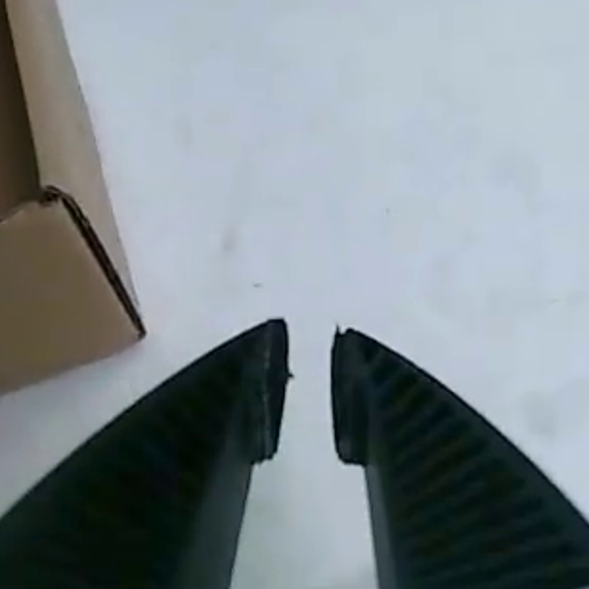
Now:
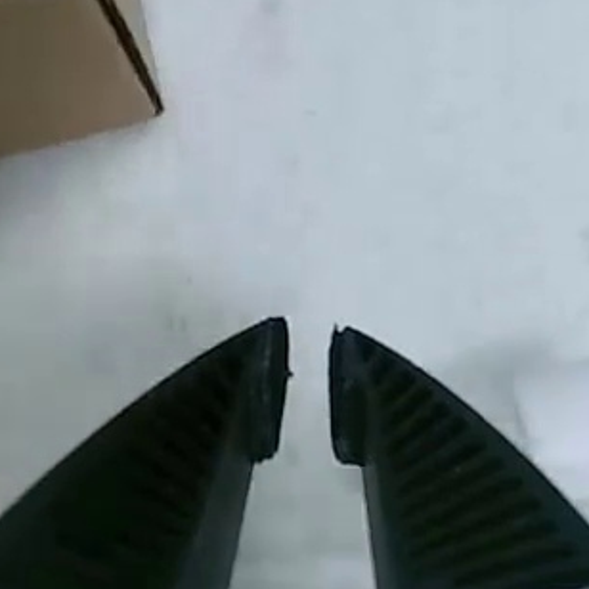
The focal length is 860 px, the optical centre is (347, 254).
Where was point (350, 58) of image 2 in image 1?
[303, 280]
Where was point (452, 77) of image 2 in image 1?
[393, 285]
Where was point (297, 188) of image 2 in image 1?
hidden
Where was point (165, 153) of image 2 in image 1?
[142, 379]
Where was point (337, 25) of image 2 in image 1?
[289, 256]
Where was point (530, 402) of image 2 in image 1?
hidden
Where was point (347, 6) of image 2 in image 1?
[297, 240]
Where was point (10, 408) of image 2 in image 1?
out of view
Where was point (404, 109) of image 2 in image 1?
[354, 317]
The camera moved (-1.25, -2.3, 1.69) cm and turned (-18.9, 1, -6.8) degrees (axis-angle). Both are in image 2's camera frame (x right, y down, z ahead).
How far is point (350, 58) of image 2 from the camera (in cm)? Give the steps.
In image 1: (303, 280)
Lens distortion: small
Without the rotation = (303, 280) rotated by (18.9, -1, 6.8) degrees = (300, -18)
Parallax in y = -18 - 58 = -76 px
Pixels from centre = -18 - 254 = -272 px
Depth = (focal length · move down - pixels from centre · move ahead) / parallax = (860 · (-2.3) - (-272) · 1.69) / (-76) = (-1978 - (-459.68)) / (-76) = -1518.32 / (-76) = 20.0 cm
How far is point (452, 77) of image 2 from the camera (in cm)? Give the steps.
In image 1: (393, 285)
Lens distortion: small
Without the rotation = (393, 285) rotated by (18.9, -1, 6.8) degrees = (393, -1)
Parallax in y = -1 - 77 = -78 px
Pixels from centre = -1 - 254 = -255 px
Depth = (focal length · move down - pixels from centre · move ahead) / parallax = (860 · (-2.3) - (-255) · 1.69) / (-78) = (-1978 - (-430.95)) / (-78) = -1547.05 / (-78) = 19.8 cm
